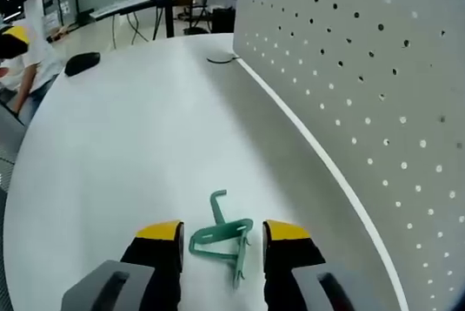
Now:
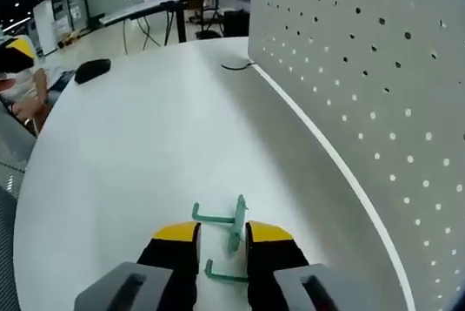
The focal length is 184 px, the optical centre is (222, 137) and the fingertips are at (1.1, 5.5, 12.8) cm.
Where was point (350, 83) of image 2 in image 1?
[345, 87]
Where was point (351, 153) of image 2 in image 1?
[343, 156]
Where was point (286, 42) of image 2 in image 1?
[278, 42]
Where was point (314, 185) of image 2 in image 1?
[302, 184]
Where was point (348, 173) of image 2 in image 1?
[339, 175]
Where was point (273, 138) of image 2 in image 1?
[260, 134]
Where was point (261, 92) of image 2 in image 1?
[246, 87]
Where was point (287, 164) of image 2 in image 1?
[275, 161]
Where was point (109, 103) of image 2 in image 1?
[99, 94]
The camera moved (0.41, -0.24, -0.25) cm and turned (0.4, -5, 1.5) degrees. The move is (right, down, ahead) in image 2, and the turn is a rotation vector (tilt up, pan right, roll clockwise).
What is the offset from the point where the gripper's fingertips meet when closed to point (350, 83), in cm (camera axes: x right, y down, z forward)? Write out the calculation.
Match in image 1: (345, 87)
Lens distortion: too large to triangulate
Depth by eye: about 13.5 cm
Right of the camera: about 11.8 cm
Down from the camera: about -5.0 cm
Offset = (right, down, depth) - fingertips = (11.8, -5.0, 13.5) - (1.1, 5.5, 12.8) = (10.7, -10.5, 0.7) cm
Would the fingertips close on that exact spot? no
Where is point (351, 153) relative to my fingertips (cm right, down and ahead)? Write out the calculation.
Match in image 1: (343, 156)
Lens distortion: too large to triangulate
Depth by eye: about 15.3 cm
Right of the camera: about 13.1 cm
Down from the camera: about 1.7 cm
Offset = (right, down, depth) - fingertips = (13.1, 1.7, 15.3) - (1.1, 5.5, 12.8) = (12.0, -3.8, 2.5) cm
Would the fingertips close on that exact spot? no
